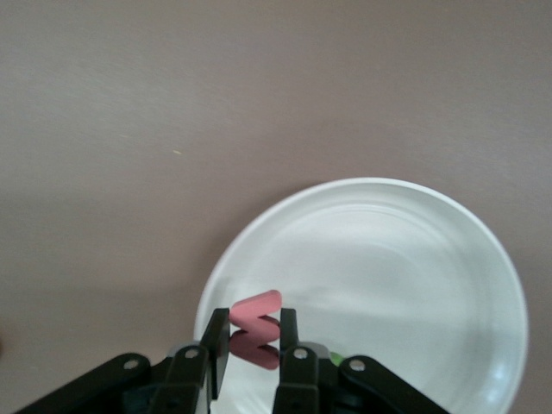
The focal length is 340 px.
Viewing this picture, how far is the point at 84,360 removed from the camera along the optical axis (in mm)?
214

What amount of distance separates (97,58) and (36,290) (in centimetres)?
14.9

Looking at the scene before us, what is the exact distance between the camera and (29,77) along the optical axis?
0.651 feet

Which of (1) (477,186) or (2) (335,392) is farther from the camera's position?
(1) (477,186)

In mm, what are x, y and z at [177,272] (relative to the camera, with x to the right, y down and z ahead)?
(-64, 41, 212)

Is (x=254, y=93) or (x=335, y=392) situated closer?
(x=335, y=392)

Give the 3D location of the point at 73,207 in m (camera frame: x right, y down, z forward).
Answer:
(-0.127, -0.001, 0.206)

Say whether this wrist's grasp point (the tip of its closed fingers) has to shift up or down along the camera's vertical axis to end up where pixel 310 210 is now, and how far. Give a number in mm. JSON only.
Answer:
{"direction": "up", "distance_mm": 59}

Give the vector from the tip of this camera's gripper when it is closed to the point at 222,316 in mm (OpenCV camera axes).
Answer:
(-14, -11, -14)

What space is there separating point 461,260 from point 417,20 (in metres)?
0.152

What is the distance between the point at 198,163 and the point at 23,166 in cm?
10.7

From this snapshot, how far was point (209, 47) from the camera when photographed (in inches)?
7.93

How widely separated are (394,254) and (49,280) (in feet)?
0.719

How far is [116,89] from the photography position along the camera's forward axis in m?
0.201

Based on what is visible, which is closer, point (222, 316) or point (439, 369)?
point (222, 316)

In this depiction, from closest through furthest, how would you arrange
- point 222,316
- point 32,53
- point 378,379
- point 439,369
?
point 378,379, point 222,316, point 32,53, point 439,369

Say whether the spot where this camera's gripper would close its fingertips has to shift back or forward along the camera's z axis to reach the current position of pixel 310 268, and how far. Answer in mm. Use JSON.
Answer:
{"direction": "forward", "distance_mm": 46}

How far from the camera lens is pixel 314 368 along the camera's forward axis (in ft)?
0.363

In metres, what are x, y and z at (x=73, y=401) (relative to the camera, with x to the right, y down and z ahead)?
(-0.058, 0.055, 0.094)

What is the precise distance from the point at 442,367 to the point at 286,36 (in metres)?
0.236

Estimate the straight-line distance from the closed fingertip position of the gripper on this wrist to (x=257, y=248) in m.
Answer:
0.050

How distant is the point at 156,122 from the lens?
0.669 feet

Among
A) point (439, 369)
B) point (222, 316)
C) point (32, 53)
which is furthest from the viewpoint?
point (439, 369)

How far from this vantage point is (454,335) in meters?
0.217

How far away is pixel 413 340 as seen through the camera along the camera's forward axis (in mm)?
218

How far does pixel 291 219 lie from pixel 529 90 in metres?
0.175

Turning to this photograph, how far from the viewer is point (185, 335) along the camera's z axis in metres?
0.216
